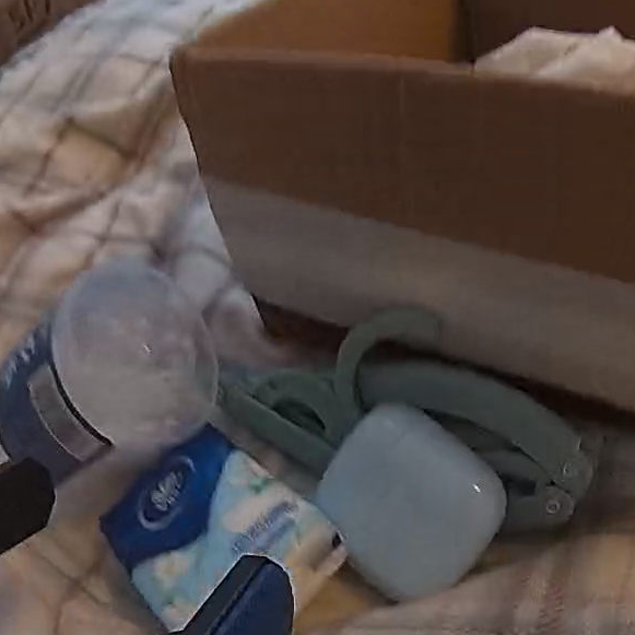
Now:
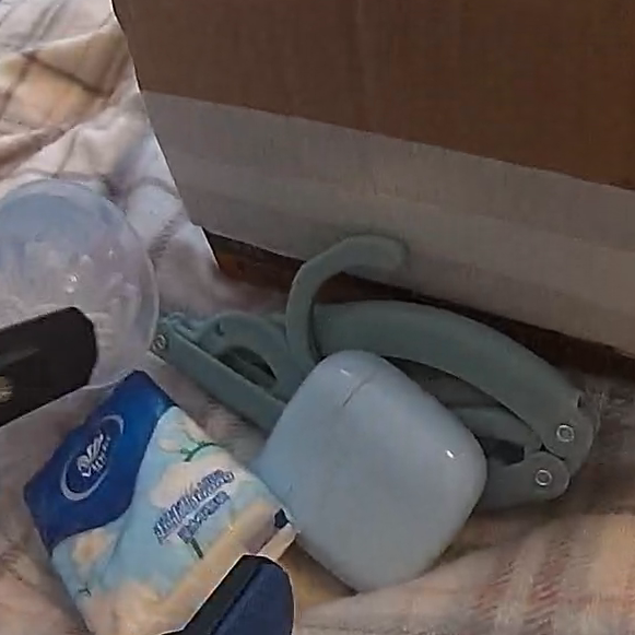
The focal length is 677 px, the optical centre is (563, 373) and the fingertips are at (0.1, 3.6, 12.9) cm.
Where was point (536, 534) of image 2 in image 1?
[547, 552]
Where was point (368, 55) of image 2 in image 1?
[410, 170]
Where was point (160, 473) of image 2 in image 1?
[232, 504]
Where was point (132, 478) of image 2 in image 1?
[206, 509]
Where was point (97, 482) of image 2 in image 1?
[173, 513]
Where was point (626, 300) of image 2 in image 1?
[618, 363]
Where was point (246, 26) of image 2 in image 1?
[305, 138]
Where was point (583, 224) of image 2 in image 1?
[582, 305]
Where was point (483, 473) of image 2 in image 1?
[504, 504]
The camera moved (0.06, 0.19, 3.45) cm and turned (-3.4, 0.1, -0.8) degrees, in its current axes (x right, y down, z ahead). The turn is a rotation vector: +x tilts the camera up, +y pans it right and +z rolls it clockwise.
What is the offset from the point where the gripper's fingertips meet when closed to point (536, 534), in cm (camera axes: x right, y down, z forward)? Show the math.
Match in image 1: (547, 552)
Lens distortion: small
Corrected for the turn = (547, 552) rotated by (3.4, -0.1, 0.8) degrees = (544, 509)
Parallax in y = 509 - 534 = -25 px
Pixels from centre = 509 - 373 = 136 px
Depth = (focal length · move down - pixels from centre · move ahead) / parallax = (677 · 0.19 - 136 · 3.45) / (-25) = (128.63 - 469.2) / (-25) = -340.57 / (-25) = 13.6 cm
Right of the camera = (x - centre x) · depth / focal length = (536 - 563) · 13.6 / 677 = -0.5 cm
Down from the camera = (y - centre y) · depth / focal length = (534 - 373) · 13.6 / 677 = 3.2 cm
From the fingertips = (right, down, depth) - fingertips = (-0.5, 3.2, 13.6) - (0.1, 3.6, 12.9) = (-0.6, -0.4, 0.7) cm
Between the fingers? maybe
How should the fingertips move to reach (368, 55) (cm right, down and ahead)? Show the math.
Match in image 1: (410, 170)
Lens distortion: too large to triangulate
Depth by eye ≈ 10.9 cm
Right of the camera ≈ -3.5 cm
Down from the camera ≈ -5.8 cm
From the fingertips = (right, down, depth) - fingertips = (-3.5, -5.8, 10.9) - (0.1, 3.6, 12.9) = (-3.6, -9.4, -2.0) cm
Between the fingers? no
